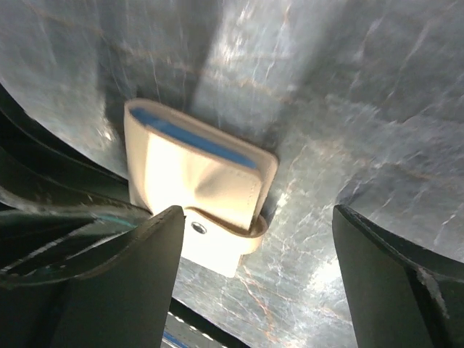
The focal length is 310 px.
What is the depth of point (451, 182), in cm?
12.4
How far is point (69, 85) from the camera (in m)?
0.170
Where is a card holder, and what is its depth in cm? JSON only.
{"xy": [197, 170], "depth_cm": 14.6}
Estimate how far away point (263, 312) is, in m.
0.244
